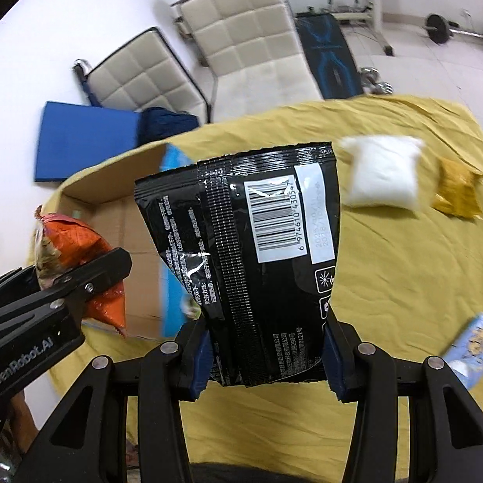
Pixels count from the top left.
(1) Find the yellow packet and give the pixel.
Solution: (459, 191)
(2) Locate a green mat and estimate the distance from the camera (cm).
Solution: This image doesn't seem to have a green mat in it.
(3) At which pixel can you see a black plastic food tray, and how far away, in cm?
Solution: I can't tell, because I don't see any black plastic food tray.
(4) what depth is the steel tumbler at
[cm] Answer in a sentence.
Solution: I don't see the steel tumbler anywhere in the frame.
